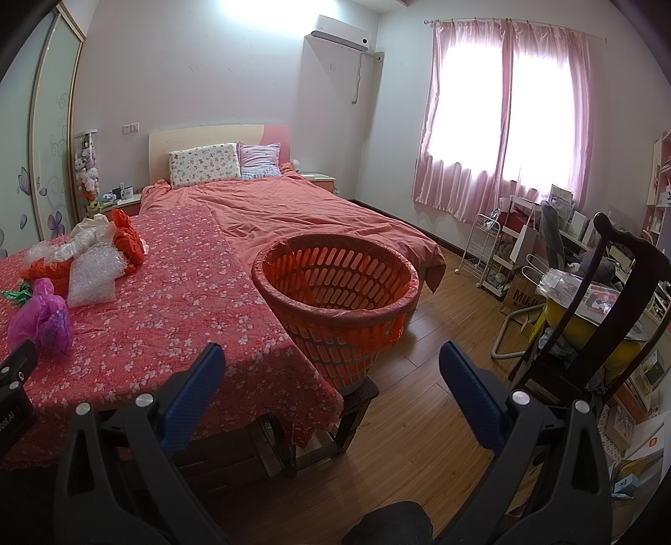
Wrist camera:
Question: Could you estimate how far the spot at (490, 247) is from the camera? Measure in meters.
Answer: 2.026 m

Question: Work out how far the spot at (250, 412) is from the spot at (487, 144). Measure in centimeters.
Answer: 254.7 cm

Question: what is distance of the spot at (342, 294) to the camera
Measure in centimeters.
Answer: 59.6 cm

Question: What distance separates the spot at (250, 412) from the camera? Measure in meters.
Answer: 0.256 m

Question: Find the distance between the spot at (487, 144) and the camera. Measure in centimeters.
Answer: 182.6 cm

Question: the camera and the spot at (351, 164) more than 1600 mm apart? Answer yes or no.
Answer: yes

